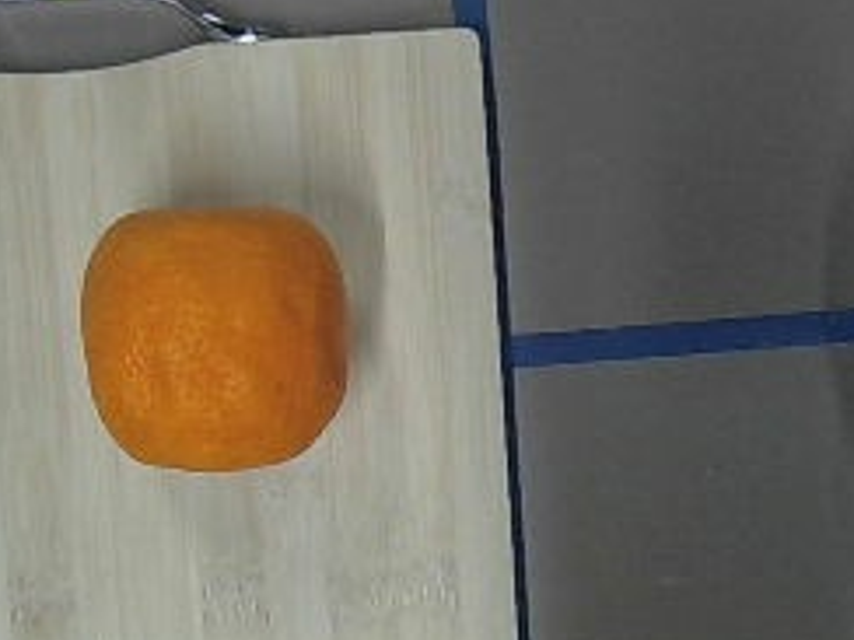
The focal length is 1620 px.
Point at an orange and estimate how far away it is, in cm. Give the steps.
Position in the image: (211, 313)
Opposite edges: (85, 340), (348, 340)
Apparent size = 348 - 85 = 263 px
Actual size ≈ 6.7 cm
Distance from the camera = focal length × actual size / apparent size = 1620 × 6.7 / 263 = 41.3 cm
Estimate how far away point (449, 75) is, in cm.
46.0
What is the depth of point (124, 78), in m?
0.460
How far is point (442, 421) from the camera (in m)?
0.474
